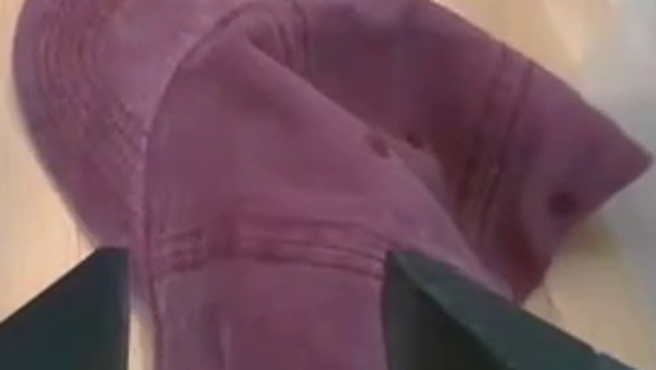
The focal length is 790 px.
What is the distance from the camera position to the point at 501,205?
0.270m

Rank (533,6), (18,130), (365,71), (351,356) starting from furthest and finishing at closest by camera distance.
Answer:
(533,6), (18,130), (365,71), (351,356)

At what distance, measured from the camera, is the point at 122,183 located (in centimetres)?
23.6

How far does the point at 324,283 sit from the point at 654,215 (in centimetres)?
17.2

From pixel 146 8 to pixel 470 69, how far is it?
0.344 ft

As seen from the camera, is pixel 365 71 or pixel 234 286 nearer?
pixel 234 286

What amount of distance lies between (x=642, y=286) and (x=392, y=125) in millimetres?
116

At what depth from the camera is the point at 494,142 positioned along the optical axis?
26.6 cm

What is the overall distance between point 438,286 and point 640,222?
240 millimetres

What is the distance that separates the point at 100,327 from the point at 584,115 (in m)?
0.220

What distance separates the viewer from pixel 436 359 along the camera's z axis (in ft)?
0.302

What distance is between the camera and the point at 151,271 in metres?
0.201

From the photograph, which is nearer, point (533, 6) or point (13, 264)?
point (13, 264)

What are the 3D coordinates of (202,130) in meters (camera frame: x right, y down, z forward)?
(-0.033, -0.014, 0.206)

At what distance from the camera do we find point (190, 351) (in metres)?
0.198

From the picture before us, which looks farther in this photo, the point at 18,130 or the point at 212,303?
the point at 18,130

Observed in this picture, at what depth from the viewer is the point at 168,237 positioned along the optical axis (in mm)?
200

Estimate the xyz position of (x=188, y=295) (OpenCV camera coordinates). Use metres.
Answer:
(-0.036, 0.028, 0.198)

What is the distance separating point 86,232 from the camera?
25.8 centimetres

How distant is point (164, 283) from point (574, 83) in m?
0.215

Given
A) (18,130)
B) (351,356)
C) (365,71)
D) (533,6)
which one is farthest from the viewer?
(533,6)

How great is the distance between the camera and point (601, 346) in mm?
281

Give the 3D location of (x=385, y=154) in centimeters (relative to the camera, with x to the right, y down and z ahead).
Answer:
(1.4, -0.8, 21.6)
